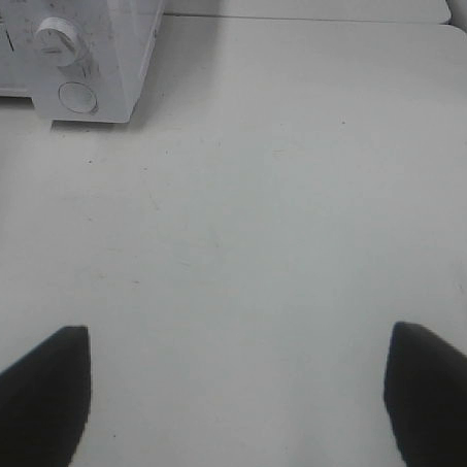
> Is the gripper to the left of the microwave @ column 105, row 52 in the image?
no
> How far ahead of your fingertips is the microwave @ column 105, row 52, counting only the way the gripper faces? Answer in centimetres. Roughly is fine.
38 cm
